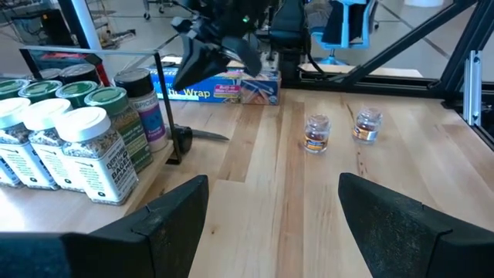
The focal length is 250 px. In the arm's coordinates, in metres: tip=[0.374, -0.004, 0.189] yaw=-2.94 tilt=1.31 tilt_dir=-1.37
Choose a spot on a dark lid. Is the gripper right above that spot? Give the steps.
Dark lid: pixel (133, 79)
Where the gripper would land: below the image
Gap right in the image ≈ -0.148 m
Gap up in the image ≈ 0.205 m
Image right, in the arm's axes = (cos(yaw), sin(yaw)) = (cos(-2.94), sin(-2.94)) = (-0.980, -0.200)
Image up, in the arm's axes = (-sin(yaw), cos(yaw)) = (0.200, -0.980)
Move = gap right * image right + gap up * image up = -0.148 * (-0.980, -0.200) + 0.205 * (0.200, -0.980) = (0.186, -0.171) m
New position = tip + move = (0.374, -0.004) + (0.186, -0.171) = (0.560, -0.175) m
Length of the move = sqrt(0.186^2 + (-0.171)^2) = 0.253 m
Lined up (within 0.02 m)? 0.253 >= 0.02, so no
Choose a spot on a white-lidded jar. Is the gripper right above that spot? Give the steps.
White-lidded jar: pixel (45, 111)
Where the gripper would land: below the image
Gap right in the image ≈ -0.217 m
Gap up in the image ≈ 0.144 m
Image right, in the arm's axes = (cos(yaw), sin(yaw)) = (cos(-2.94), sin(-2.94)) = (-0.980, -0.200)
Image up, in the arm's axes = (-sin(yaw), cos(yaw)) = (0.200, -0.980)
Move = gap right * image right + gap up * image up = -0.217 * (-0.980, -0.200) + 0.144 * (0.200, -0.980) = (0.241, -0.098) m
New position = tip + move = (0.374, -0.004) + (0.241, -0.098) = (0.615, -0.102) m
Length of the move = sqrt(0.241^2 + (-0.098)^2) = 0.260 m
Lined up (within 0.02 m)? 0.260 >= 0.02, so no
